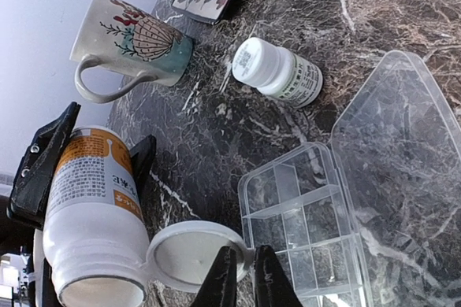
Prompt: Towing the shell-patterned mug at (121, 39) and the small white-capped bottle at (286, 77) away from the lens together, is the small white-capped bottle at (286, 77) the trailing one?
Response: yes

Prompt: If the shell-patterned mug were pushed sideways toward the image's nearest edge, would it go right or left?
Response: left

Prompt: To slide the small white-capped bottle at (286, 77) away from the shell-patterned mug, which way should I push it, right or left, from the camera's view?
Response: right

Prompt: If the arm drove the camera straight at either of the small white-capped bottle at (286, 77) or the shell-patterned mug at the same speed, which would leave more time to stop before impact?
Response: the shell-patterned mug

